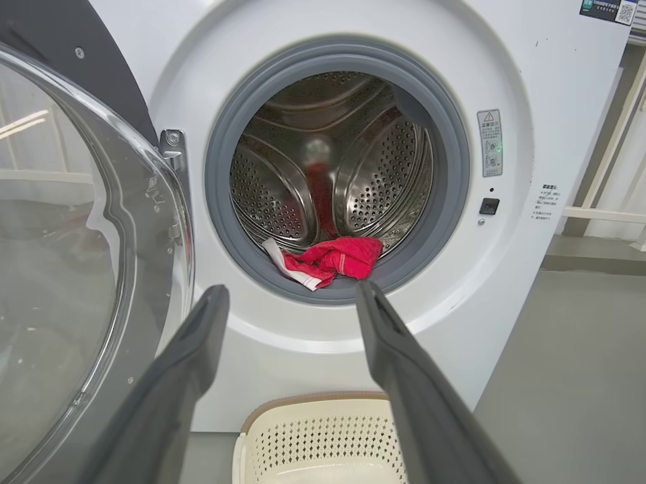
point column 554, row 304 z-depth (cm): 109.1
camera-to-clothes near column 329, row 259 distance (cm): 49.6
point column 583, row 21/point column 620, row 415 closer to camera: point column 583, row 21
